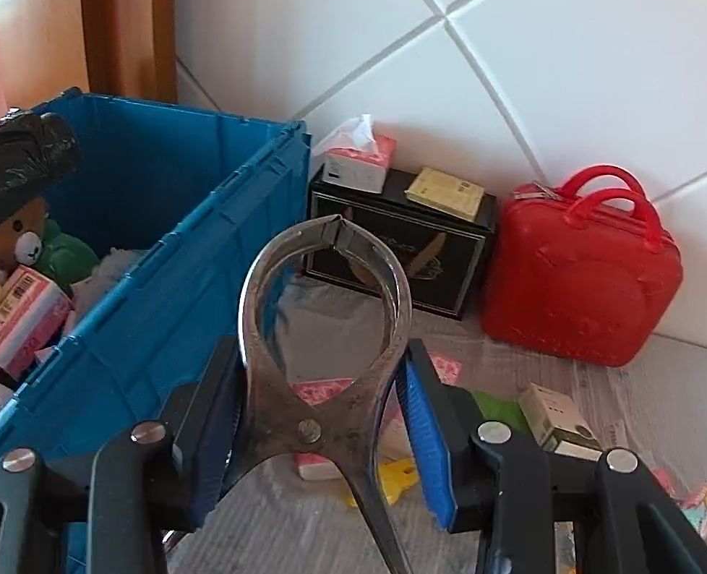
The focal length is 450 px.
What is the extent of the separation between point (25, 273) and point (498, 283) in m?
0.621

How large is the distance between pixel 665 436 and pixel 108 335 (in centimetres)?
77.1

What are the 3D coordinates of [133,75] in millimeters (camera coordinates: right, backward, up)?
(-369, -618, 350)

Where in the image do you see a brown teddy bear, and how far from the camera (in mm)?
(7,252), 408 mm

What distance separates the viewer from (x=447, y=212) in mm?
610

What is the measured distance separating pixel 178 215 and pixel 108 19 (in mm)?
367

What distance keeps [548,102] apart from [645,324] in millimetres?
364

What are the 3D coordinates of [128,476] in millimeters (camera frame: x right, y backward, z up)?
(-38, -65, -34)

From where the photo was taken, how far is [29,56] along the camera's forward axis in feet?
1.901

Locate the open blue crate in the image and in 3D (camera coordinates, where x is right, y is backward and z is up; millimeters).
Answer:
(173,267), at (-132, -308, 13)

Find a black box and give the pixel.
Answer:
[405, 252]

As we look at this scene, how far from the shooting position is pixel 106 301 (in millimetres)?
257

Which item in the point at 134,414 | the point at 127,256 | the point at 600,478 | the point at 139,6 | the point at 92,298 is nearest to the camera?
the point at 600,478

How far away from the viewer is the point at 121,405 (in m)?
0.261

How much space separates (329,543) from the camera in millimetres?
437

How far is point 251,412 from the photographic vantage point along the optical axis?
109mm

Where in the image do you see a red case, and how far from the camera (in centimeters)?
(582, 281), 55.2 centimeters

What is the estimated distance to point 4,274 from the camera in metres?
0.411

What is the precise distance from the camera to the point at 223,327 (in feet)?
1.285

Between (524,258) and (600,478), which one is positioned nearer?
(600,478)

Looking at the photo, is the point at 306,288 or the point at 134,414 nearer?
the point at 134,414
